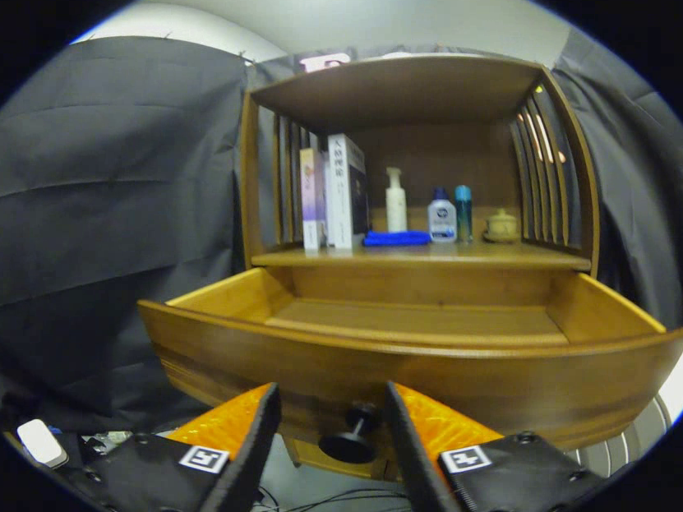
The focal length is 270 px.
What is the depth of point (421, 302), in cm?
45.3
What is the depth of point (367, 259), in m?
0.380
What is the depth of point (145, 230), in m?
0.730
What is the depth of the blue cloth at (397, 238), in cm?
55.2
